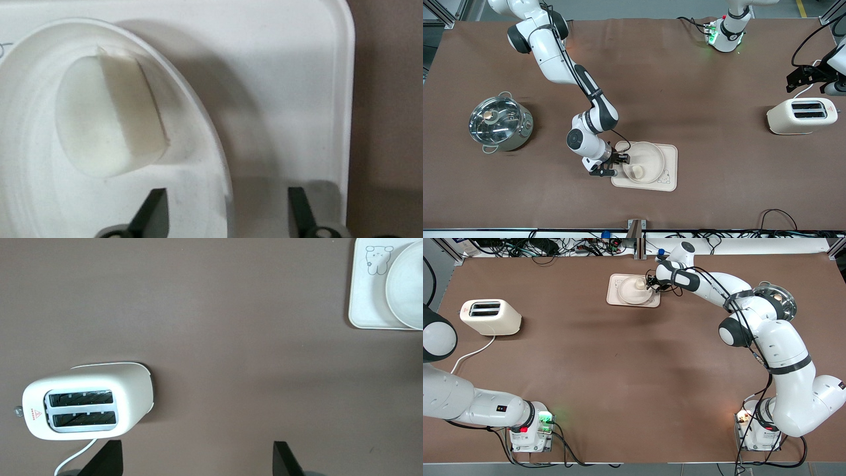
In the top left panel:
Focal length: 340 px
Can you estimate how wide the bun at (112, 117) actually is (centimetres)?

5.2 cm

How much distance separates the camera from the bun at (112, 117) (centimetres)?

16.4 cm

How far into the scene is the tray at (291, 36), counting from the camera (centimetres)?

16.2 cm

